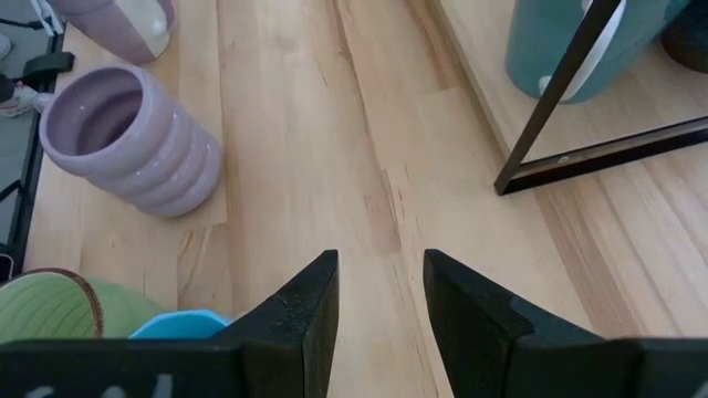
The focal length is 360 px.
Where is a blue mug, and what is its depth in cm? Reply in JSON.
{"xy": [547, 20], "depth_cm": 21.3}
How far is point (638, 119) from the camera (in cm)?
24.5
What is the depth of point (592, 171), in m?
0.282
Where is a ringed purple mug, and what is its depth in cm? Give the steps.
Pixel: (122, 137)
Opposite edges: (89, 180), (171, 98)
Apparent size = sqrt((171 - 89)^2 + (180 - 98)^2) = 116 px
Real size ≈ 7.7 cm
Distance from the camera = focal length * real size / apparent size = 360 * 7.7 / 116 = 23.9 cm
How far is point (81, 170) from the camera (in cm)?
23.0
